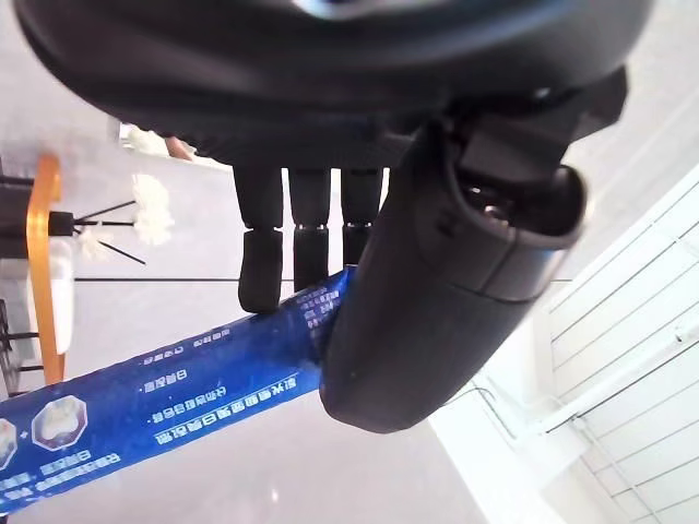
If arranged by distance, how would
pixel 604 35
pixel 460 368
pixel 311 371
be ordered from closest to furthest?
pixel 604 35, pixel 460 368, pixel 311 371

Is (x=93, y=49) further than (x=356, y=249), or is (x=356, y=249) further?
(x=356, y=249)

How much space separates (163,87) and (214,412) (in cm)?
9.2

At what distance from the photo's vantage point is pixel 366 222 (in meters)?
0.136

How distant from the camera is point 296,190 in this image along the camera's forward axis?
0.137m

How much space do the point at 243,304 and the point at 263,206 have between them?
1.48 inches

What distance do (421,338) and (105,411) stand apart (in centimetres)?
9.3

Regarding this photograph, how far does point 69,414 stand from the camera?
92mm

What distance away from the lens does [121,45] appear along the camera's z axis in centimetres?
4.0

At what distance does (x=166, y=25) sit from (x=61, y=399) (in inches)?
4.20

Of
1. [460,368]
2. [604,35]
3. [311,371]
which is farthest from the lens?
[311,371]

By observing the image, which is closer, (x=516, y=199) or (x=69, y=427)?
(x=516, y=199)

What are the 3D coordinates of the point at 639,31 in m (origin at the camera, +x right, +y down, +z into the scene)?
(0.036, -0.030, 0.041)

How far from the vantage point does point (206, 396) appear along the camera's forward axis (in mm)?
102

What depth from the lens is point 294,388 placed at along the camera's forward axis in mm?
110

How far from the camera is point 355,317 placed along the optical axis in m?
0.075

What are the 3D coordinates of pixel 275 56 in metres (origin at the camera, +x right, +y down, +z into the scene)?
(-0.009, -0.026, 0.041)

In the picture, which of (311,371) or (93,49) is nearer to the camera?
(93,49)

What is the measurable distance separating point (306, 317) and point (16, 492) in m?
0.091

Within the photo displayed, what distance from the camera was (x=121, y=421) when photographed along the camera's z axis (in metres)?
0.095

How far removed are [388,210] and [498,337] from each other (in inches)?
1.31

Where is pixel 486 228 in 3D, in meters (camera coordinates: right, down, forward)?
(0.020, -0.006, 0.050)

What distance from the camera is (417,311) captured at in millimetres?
63
